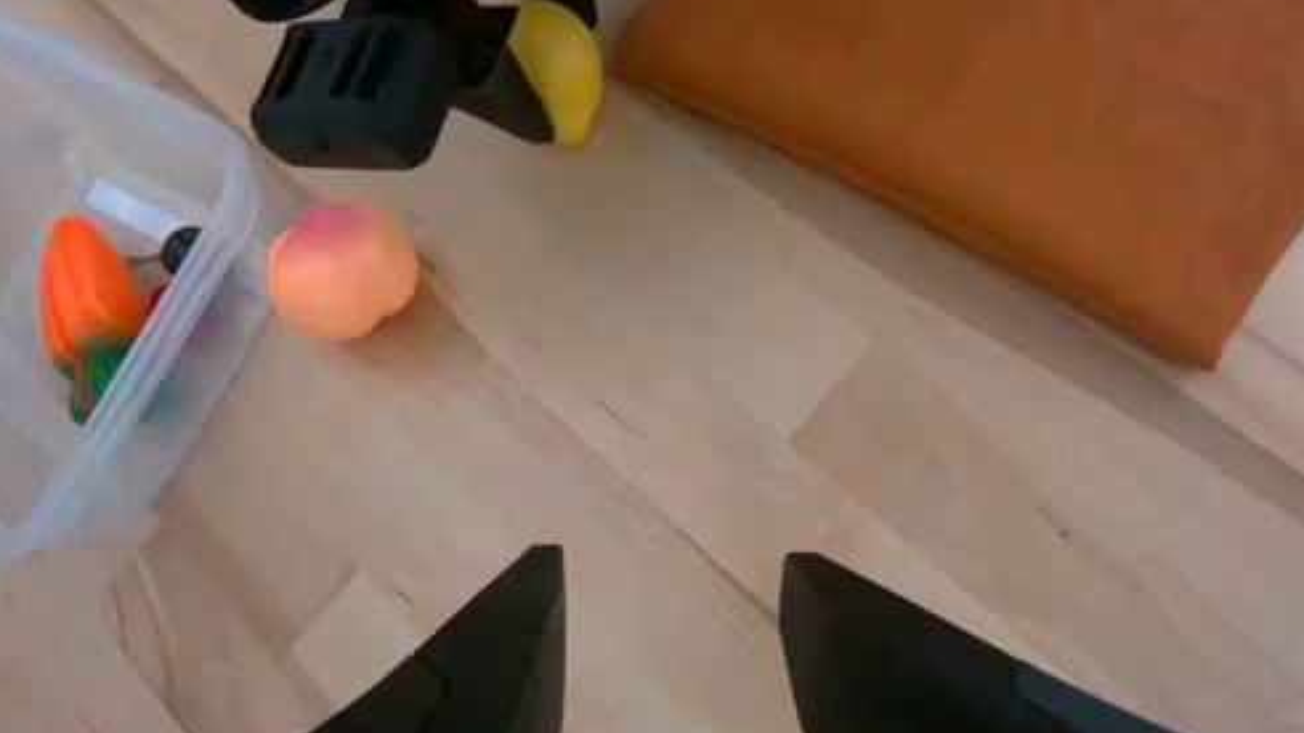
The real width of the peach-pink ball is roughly 5.2 cm.
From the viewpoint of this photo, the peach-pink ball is 30.1 cm away.
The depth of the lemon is 30.9 cm.
